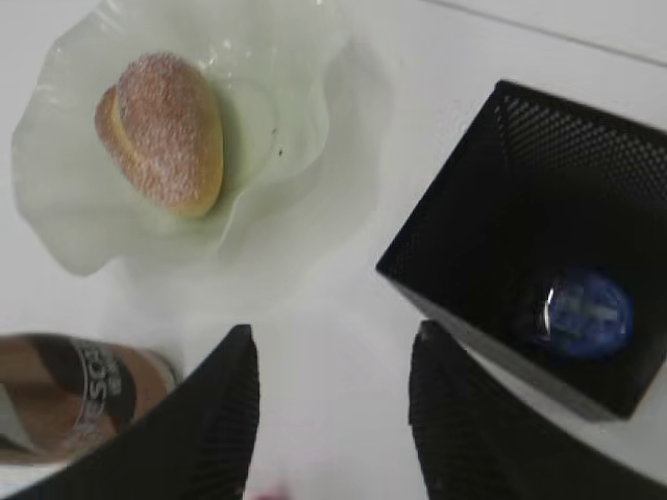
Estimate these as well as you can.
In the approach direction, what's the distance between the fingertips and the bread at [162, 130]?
6.9 in.

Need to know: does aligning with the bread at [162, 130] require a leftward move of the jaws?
Yes.

